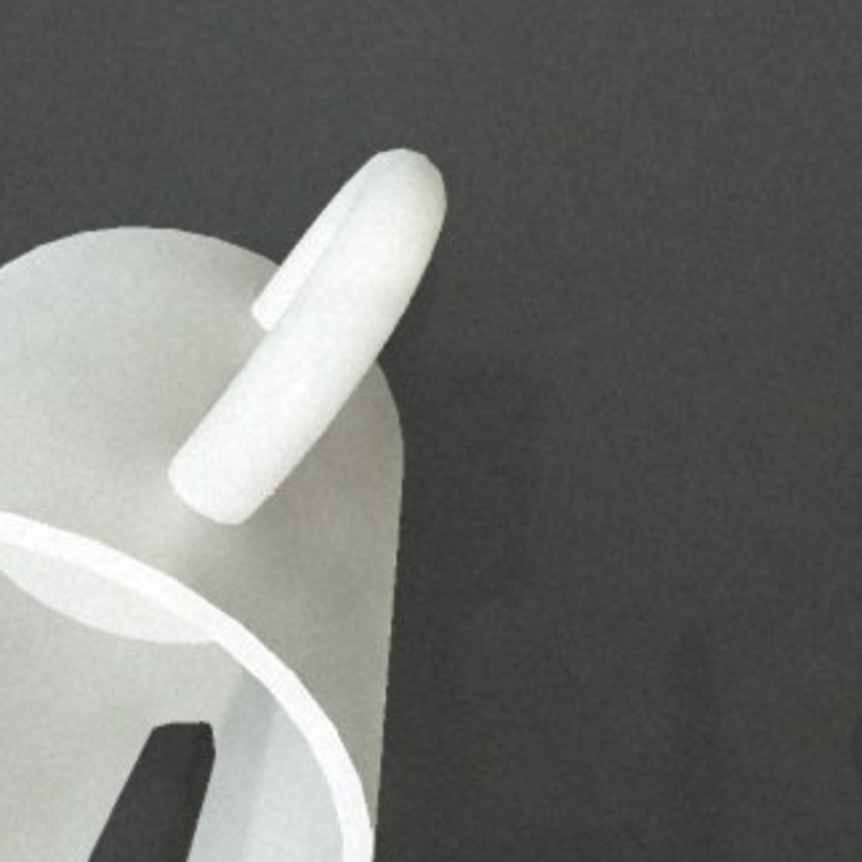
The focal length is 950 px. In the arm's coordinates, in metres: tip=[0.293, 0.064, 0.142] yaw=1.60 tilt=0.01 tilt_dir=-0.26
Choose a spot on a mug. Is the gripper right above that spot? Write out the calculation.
Mug: pixel (14, 687)
Where the gripper would land: (498, 416)
Error right in the picture ≈ -0.083 m
Error up in the picture ≈ -0.041 m
Picture right, in the arm's axes = (cos(yaw), sin(yaw)) = (cos(1.60), sin(1.60)) = (-0.029, 1.000)
Picture up, in the arm's axes = (-sin(yaw), cos(yaw)) = (-1.000, -0.029)
Move = error right × picture right + error up × picture up = -0.083 × (-0.029, 1.000) + (-0.041) × (-1.000, -0.029) = (0.043, -0.082) m
Target = tip + move = (0.293, 0.064) + (0.043, -0.082) = (0.336, -0.018) m
Length of the move = √(0.043² + (-0.082)²) = 0.093 m
Lined up (within 0.02 m)? 0.093 ≥ 0.02, so no
